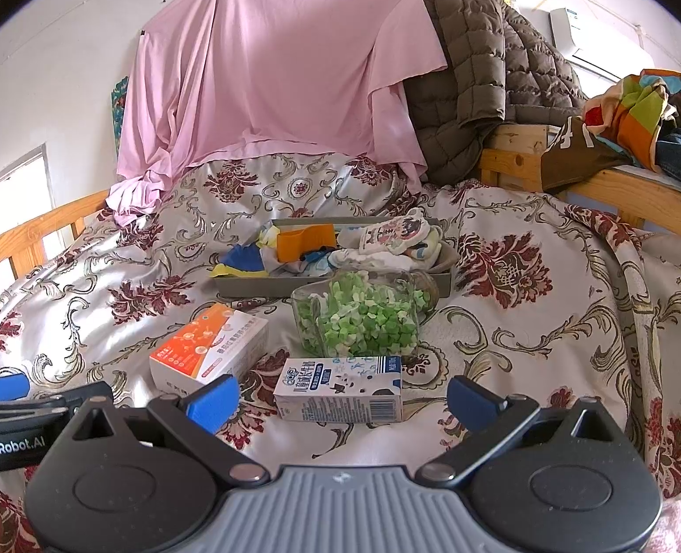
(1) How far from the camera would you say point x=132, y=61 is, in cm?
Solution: 95.2 cm
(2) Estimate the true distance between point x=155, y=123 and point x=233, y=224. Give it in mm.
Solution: 779 mm
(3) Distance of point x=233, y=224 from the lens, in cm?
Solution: 69.1 cm
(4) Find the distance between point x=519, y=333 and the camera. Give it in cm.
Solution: 32.3 cm
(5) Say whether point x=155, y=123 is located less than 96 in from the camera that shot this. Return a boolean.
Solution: true
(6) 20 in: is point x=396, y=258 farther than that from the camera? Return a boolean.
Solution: false
